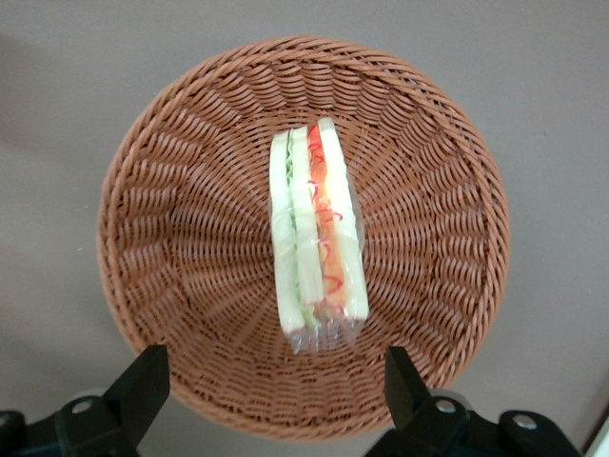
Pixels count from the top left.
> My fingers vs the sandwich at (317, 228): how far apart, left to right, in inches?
Right by 0.7 inches
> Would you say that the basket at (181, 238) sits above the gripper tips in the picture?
Yes
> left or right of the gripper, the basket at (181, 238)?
Left
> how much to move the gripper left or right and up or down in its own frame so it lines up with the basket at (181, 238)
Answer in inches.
Left by 3.6 inches; up by 0.9 inches
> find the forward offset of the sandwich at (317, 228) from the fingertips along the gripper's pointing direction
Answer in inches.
About 2.2 inches
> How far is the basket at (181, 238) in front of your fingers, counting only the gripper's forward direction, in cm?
About 14.8 centimeters
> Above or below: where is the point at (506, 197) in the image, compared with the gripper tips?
Above
